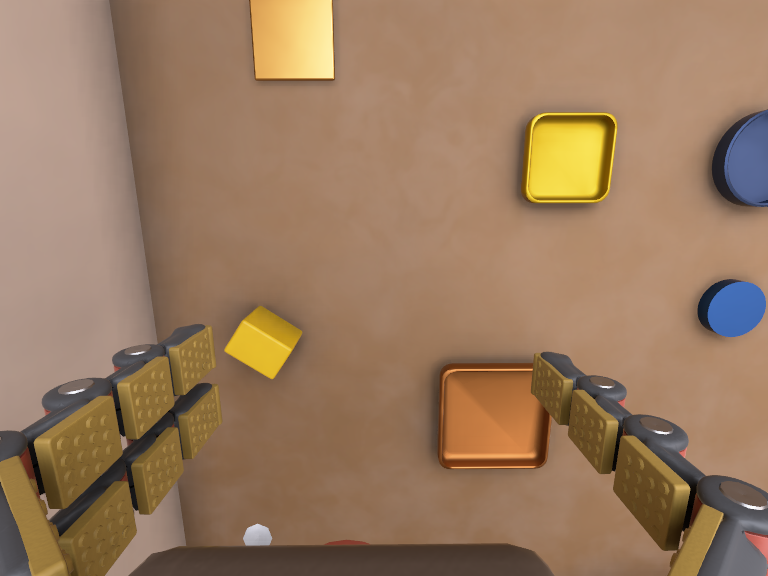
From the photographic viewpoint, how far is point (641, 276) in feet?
0.985

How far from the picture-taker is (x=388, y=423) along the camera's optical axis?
1.073ft

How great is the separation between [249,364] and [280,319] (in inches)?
1.72

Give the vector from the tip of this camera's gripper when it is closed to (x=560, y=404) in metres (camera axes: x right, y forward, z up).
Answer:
(0.067, -0.025, -0.006)

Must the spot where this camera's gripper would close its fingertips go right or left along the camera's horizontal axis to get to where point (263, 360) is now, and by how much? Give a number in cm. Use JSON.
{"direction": "left", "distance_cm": 8.0}

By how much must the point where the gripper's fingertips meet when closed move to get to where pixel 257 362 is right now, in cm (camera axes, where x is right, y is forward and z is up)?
(-8.5, 10.6, -1.6)

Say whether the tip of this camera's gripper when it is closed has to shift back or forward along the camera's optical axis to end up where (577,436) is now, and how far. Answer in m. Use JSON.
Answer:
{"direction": "back", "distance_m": 0.037}

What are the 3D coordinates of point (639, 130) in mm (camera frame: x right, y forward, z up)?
(182, 276, 112)

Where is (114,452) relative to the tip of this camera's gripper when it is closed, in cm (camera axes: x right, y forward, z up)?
(-6.8, -6.2, -0.8)

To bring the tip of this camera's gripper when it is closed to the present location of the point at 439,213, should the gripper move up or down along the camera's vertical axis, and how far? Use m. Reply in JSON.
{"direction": "up", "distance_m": 0.091}

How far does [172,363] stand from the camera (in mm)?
135

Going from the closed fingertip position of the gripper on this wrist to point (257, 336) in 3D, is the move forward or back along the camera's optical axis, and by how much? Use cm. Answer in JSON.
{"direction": "forward", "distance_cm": 10.2}

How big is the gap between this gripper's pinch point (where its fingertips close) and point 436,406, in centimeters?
17.7

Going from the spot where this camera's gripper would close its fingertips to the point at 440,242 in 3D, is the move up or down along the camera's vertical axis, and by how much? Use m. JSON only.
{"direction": "up", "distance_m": 0.070}

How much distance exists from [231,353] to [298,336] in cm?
4.9

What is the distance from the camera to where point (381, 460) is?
0.335 metres

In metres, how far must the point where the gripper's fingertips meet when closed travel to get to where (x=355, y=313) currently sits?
0.142

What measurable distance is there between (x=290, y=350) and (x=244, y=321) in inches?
1.45

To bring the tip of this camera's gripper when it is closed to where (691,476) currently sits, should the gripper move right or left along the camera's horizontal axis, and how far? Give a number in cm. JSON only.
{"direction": "right", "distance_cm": 7.7}

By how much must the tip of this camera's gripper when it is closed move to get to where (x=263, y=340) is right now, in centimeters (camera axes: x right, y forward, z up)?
(-7.9, 10.2, 0.0)
